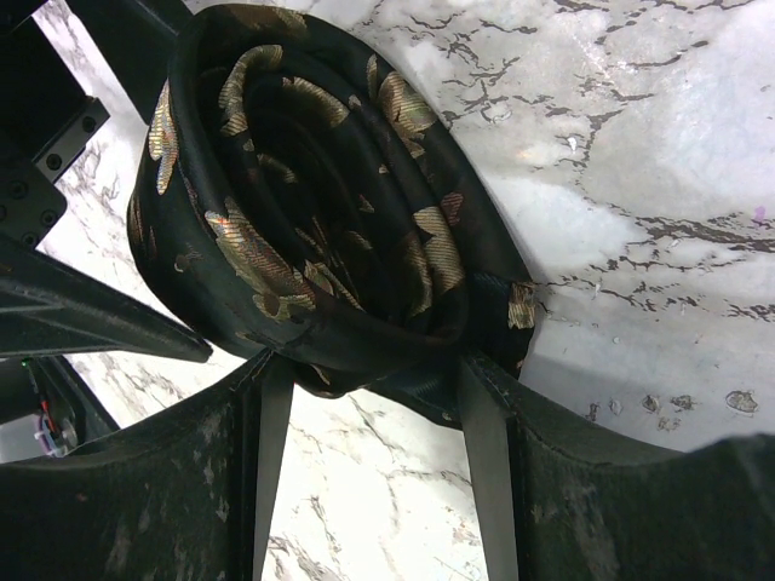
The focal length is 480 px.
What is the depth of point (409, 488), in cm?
18.5
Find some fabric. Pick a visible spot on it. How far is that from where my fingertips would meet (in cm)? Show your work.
Where the fingertips would meet: pixel (372, 356), depth ~ 14.9 cm
Fabric: pixel (313, 223), depth ~ 13.3 cm
Forward = object depth - fingertip depth = 13.3 - 14.9 = -1.6 cm
Right of the fingertips ~ -1.6 cm
Down from the fingertips ~ -3.9 cm
Straight-line distance = sqrt(forward**2 + right**2 + down**2) = sqrt((-1.6)**2 + (-1.6)**2 + (-3.9)**2) = 4.5 cm
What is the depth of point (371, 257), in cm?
13.8
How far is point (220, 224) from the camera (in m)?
0.10
